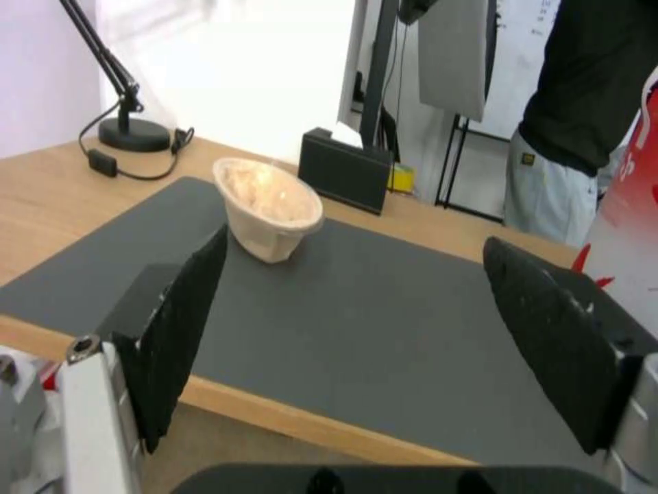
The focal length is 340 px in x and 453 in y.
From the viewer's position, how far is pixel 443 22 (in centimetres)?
188.1

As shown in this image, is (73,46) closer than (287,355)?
No

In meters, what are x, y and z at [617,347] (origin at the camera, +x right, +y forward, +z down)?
(0.068, 0.077, 0.018)

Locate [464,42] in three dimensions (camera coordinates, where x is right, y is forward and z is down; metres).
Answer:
(0.741, 1.800, -0.834)

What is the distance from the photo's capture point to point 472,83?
1.83m

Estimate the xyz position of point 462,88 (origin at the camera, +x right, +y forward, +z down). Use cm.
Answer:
(77.3, 189.9, -67.8)

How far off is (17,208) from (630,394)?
0.62 meters

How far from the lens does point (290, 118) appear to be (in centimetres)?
88.5

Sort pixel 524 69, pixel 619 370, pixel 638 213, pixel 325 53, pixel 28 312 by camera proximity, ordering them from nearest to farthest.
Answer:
pixel 619 370 < pixel 28 312 < pixel 638 213 < pixel 325 53 < pixel 524 69

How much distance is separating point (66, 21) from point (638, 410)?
122.7 cm

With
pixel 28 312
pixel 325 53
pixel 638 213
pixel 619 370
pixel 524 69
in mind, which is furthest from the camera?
pixel 524 69

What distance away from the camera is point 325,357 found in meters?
0.36

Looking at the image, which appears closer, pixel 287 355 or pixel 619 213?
pixel 287 355

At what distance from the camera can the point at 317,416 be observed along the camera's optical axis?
0.30 metres

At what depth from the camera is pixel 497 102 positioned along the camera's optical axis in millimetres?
2666

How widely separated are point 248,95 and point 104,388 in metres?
0.89

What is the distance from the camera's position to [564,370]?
0.09 m

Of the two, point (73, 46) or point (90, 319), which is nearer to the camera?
point (90, 319)

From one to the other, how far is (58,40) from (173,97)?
12.58 inches

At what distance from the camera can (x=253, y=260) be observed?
47.3 centimetres

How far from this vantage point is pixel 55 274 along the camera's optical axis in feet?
1.18

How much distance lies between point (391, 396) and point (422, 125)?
312.0 centimetres

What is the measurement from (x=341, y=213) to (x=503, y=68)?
8.283 ft
